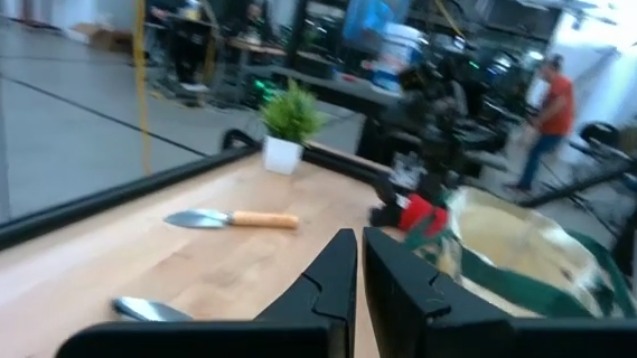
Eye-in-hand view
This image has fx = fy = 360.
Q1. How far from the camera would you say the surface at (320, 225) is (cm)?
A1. About 54.7 cm.

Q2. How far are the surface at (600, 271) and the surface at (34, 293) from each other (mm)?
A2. It's about 448 mm.

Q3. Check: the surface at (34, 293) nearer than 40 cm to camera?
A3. Yep.

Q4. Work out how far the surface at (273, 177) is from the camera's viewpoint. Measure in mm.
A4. Somewhere near 670 mm.

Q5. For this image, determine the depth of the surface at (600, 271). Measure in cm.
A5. The camera is 26.5 cm from the surface at (600, 271).

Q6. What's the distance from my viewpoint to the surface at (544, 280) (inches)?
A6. Its depth is about 12.3 in.

